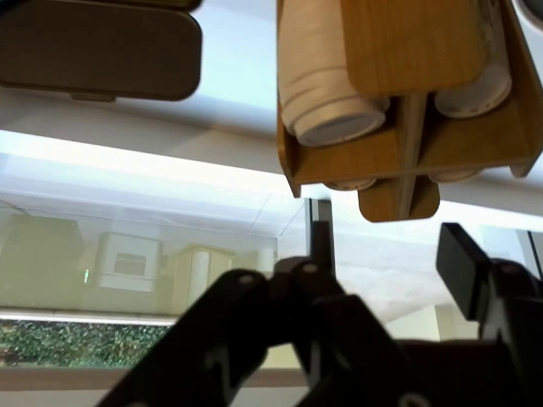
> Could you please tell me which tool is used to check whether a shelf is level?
A spirit level
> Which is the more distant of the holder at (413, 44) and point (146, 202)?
Probably point (146, 202).
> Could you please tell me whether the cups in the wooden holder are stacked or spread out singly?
Stacked together
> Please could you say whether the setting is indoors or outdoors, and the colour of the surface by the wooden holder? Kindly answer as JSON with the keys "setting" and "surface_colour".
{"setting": "indoors", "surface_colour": "white"}
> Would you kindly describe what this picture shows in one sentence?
A black gripper is in front of a wooden holder with stacks of paper cups, with a dark brown rounded object to one side and a glass pane and some greenery in view.
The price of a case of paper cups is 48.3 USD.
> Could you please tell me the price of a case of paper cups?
48.3 USD
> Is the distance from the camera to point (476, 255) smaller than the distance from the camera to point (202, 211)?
yes
